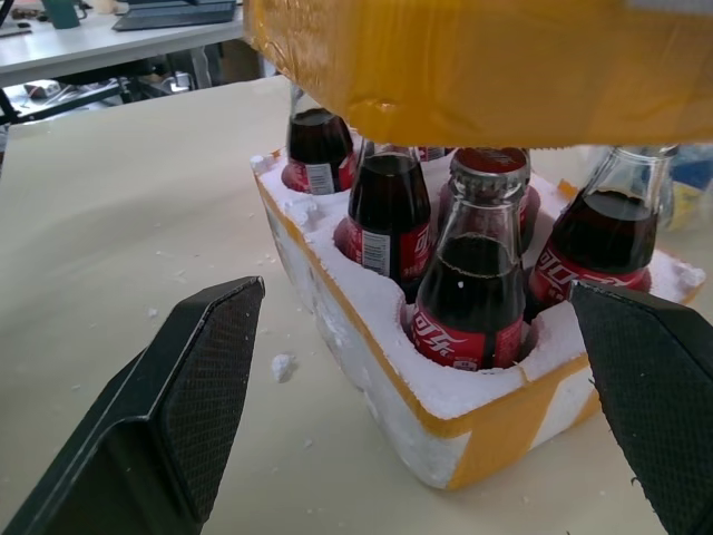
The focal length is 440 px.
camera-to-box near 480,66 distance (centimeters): 7.0
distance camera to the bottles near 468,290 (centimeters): 17.1
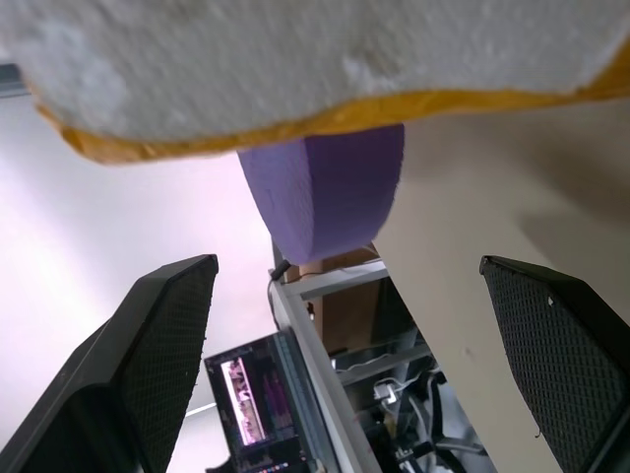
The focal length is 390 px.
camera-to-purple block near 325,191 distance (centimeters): 9.4
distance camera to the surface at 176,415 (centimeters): 7.3
